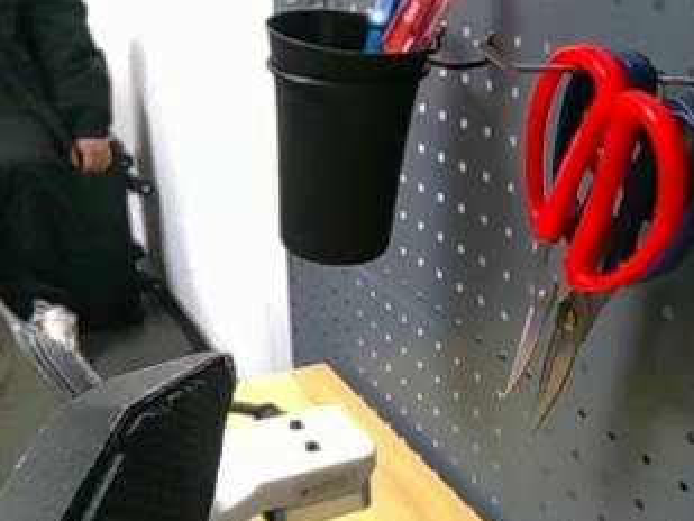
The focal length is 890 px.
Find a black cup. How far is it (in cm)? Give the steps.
Pixel: (344, 97)
Opposite edges: (278, 140), (406, 133)
Span in pixels = √((406 - 278)² + (140 - 133)²) = 128 px
True span ≈ 6.6 cm
Distance = focal length × true span / span in pixels = 890 × 6.6 / 128 = 45.9 cm
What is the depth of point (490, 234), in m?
0.494
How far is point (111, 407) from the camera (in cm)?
7.9
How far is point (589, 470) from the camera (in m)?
0.464
